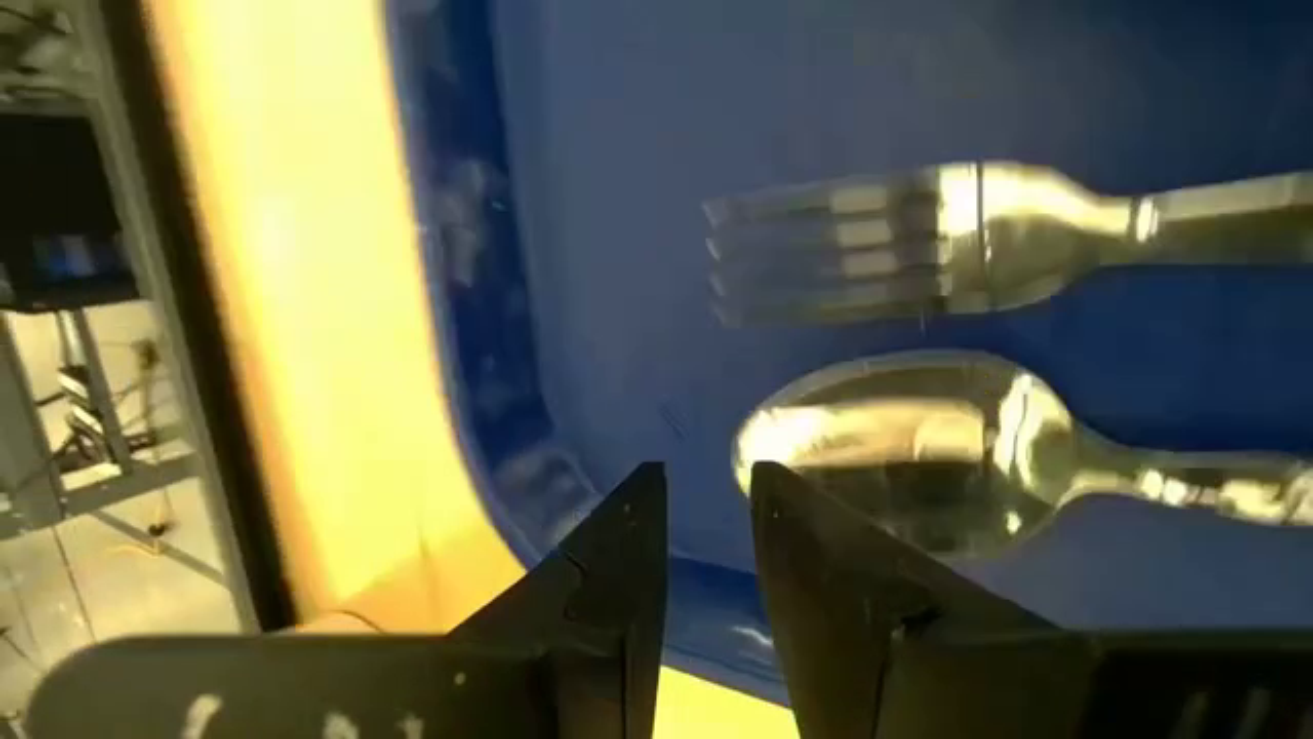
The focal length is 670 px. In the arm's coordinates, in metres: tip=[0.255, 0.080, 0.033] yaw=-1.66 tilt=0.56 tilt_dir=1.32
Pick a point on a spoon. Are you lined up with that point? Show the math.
Spoon: at (926, 444)
Where the gripper would land: (778, 447)
Offset right in the image ≈ 0.026 m
Offset up in the image ≈ 0.004 m
Image right, in the arm's axes = (cos(yaw), sin(yaw)) = (cos(-1.66), sin(-1.66)) = (-0.089, -0.996)
Image up, in the arm's axes = (-sin(yaw), cos(yaw)) = (0.996, -0.089)
Move = offset right × image right + offset up × image up = 0.026 × (-0.089, -0.996) + 0.004 × (0.996, -0.089) = (0.002, -0.026) m
Goal = tip + move = (0.255, 0.080) + (0.002, -0.026) = (0.257, 0.054) m
Length of the move = √(0.002² + (-0.026)²) = 0.026 m
Lined up (within 0.02 m)? 0.026 ≥ 0.02, so no
